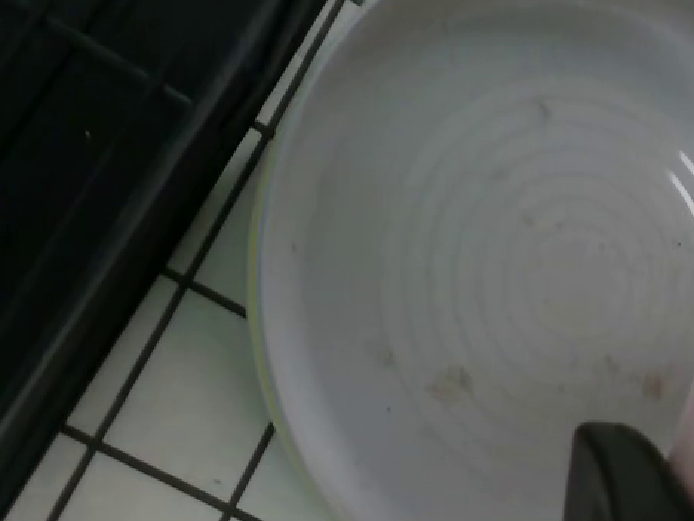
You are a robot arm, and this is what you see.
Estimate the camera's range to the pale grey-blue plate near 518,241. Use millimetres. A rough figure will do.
272
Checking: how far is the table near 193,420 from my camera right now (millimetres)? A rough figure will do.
269
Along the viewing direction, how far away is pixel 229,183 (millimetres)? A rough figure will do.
285
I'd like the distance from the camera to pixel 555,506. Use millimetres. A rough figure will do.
264
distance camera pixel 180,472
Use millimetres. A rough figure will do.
265
